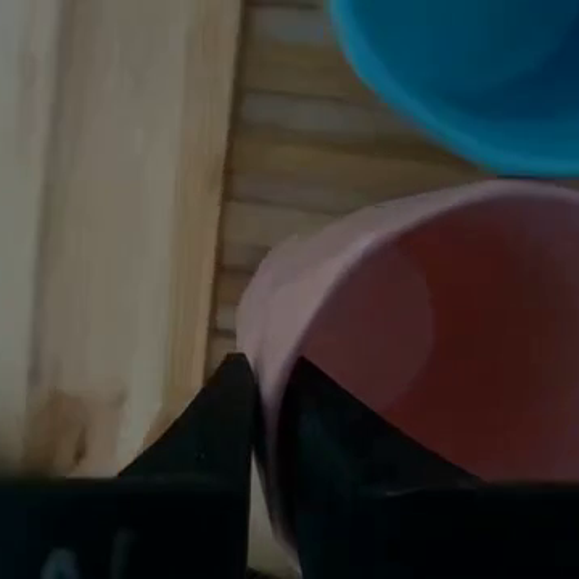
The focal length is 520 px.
If paint floods the photo upward from the bottom, does the pink mug seen at (478, 336) stay clear of it longer than the blue mug seen at (526, 81)? no
If arms enter from the left and right edges of the photo and the nearer arm always does the grasp, should the left arm take the blue mug seen at (526, 81)? no
Does the left side of the frame lie nearer to the pink mug seen at (478, 336) than the right side does? no
